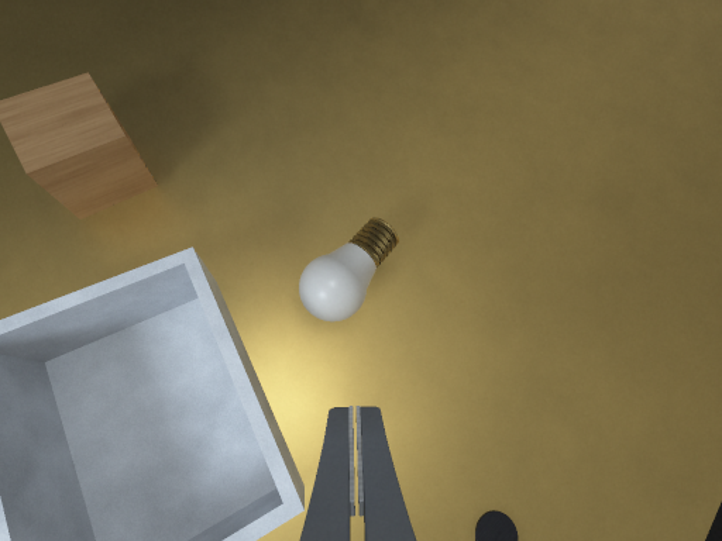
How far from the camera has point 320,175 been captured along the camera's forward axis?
0.290 meters

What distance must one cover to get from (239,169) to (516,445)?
0.268 m

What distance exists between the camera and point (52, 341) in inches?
7.90

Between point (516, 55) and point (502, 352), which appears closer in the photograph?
point (502, 352)

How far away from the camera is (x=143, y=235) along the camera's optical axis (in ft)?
0.835

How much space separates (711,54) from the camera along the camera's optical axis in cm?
40.9

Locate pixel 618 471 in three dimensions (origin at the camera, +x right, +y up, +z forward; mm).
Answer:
(166, -130, 245)

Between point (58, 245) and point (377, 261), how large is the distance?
20.5 centimetres

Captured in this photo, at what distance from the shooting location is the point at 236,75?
1.019 ft

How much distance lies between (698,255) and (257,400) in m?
0.362

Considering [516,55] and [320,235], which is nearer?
[320,235]

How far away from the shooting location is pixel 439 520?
0.727 ft

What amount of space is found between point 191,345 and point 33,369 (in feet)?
0.257

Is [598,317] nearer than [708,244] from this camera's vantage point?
Yes

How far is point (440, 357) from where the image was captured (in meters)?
0.255

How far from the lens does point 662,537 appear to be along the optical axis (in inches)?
9.27

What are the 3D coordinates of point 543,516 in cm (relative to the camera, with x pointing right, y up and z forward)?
(11.0, -14.9, 23.0)
